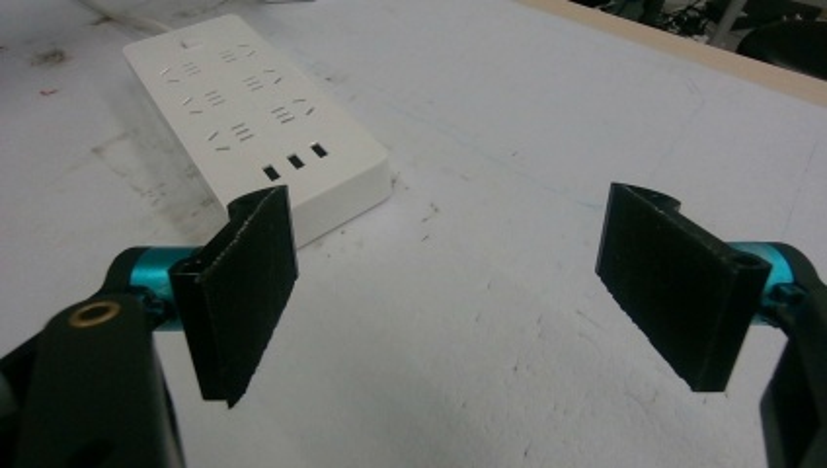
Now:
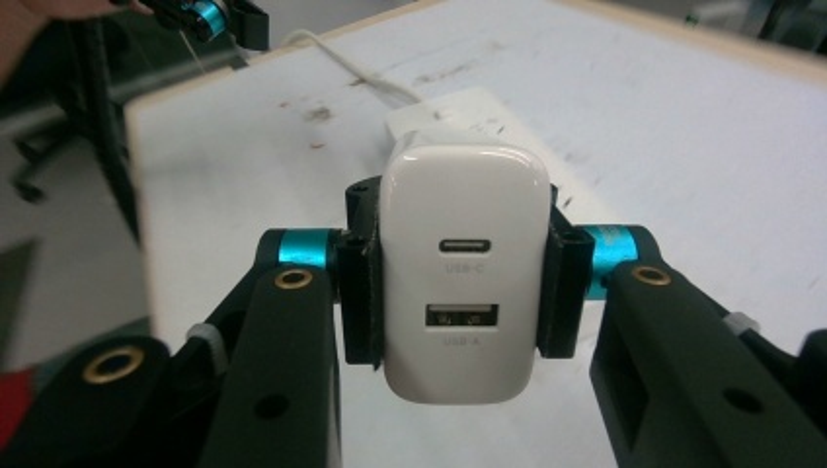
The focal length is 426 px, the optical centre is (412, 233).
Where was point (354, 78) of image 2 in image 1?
[96, 17]
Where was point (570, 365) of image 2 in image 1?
[322, 255]
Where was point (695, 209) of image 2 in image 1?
[434, 110]
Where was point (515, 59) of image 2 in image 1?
out of view
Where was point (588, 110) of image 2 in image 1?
[349, 35]
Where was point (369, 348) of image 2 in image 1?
on the gripper
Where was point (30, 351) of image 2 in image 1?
out of view
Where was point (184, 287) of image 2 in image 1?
out of view
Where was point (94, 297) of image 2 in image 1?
out of view
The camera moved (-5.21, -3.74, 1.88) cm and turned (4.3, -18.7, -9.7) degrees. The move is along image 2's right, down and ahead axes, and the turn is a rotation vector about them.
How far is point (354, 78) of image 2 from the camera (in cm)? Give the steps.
Same point in image 1: (96, 17)
Lens distortion: small
With the camera's turn undone = (96, 17) rotated by (-4.3, 18.7, 9.7) degrees = (310, 53)
Shift in x = 310 - 354 = -44 px
Pixels from centre = 310 - 412 = -102 px
Depth = (focal length * move right - pixels from centre * move ahead) / shift = (426 * (-5.21) - (-102) * 1.88) / (-44) = (-2219.46 - (-191.76)) / (-44) = -2027.7 / (-44) = 46.1 cm
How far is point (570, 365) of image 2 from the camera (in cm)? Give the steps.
Same point in image 1: (322, 255)
Lens distortion: small
With the camera's turn undone = (322, 255) rotated by (-4.3, 18.7, 9.7) degrees = (457, 283)
Shift in x = 457 - 570 = -113 px
Pixels from centre = 457 - 412 = 45 px
Depth = (focal length * move right - pixels from centre * move ahead) / shift = (426 * (-5.21) - 45 * 1.88) / (-113) = (-2219.46 - 84.6) / (-113) = -2304.06 / (-113) = 20.4 cm
